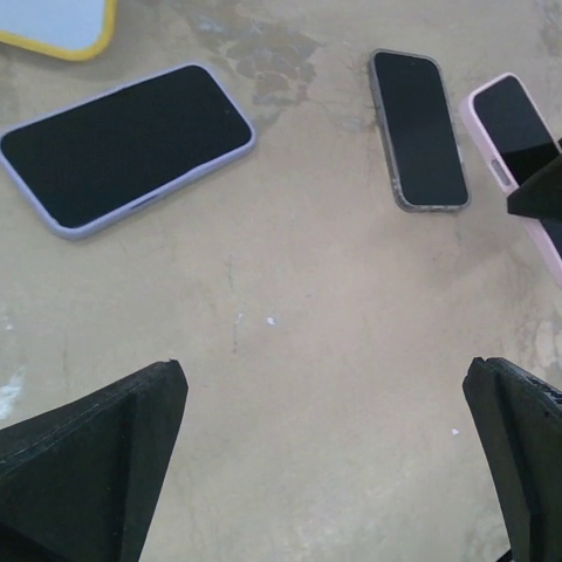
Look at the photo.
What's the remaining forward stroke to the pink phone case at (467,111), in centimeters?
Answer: 21.4
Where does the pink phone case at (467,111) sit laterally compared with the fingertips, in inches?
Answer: 3.1 to the right
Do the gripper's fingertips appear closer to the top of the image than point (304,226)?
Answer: no
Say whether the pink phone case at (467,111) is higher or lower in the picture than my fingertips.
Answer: higher
